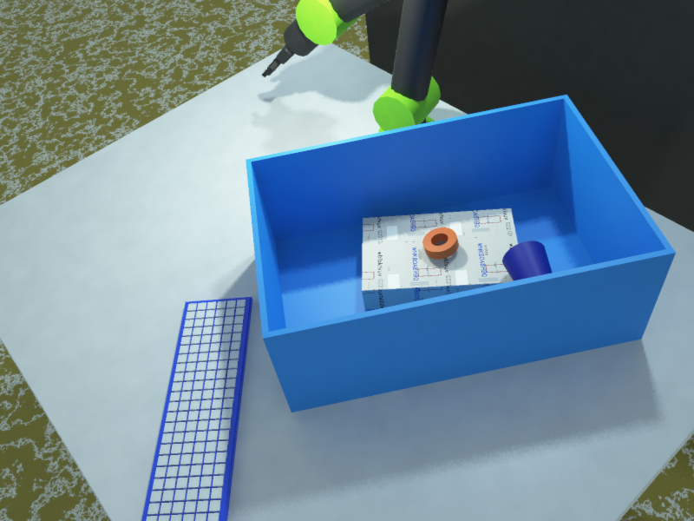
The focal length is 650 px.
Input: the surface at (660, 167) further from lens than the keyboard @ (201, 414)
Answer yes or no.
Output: Yes.
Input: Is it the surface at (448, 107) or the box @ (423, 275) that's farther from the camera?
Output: The surface at (448, 107).
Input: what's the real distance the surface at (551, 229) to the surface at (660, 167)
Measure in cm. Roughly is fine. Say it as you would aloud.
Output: Forty centimetres.
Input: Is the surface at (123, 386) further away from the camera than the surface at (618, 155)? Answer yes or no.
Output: No.
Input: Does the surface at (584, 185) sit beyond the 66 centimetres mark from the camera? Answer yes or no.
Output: Yes.
